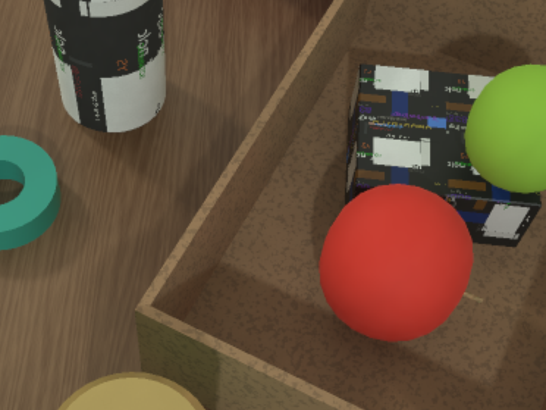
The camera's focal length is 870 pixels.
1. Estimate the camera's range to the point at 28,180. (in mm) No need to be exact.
~494 millimetres
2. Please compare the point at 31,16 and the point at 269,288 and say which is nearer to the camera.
The point at 269,288
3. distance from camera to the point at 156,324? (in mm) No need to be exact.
~392 millimetres
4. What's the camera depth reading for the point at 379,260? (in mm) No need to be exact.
~416 millimetres
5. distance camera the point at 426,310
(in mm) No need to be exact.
~421 millimetres
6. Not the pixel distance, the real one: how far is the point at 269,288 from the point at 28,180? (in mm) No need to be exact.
~152 millimetres
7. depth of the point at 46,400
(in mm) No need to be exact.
~440 millimetres
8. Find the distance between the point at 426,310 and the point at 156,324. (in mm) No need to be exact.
~131 millimetres
